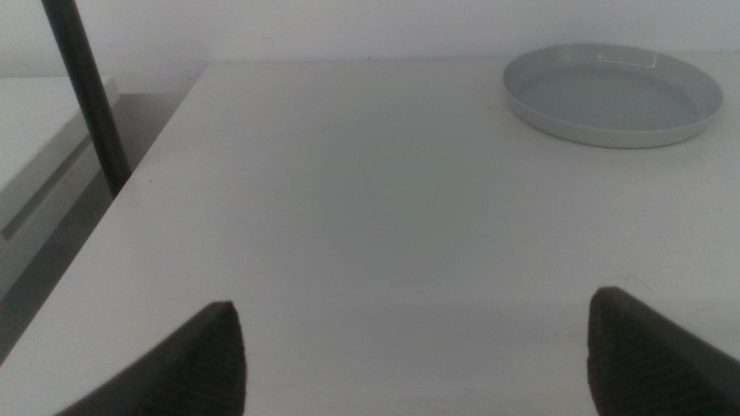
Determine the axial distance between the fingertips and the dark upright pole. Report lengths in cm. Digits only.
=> 30.0
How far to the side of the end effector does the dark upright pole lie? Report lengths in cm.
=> left 22.5
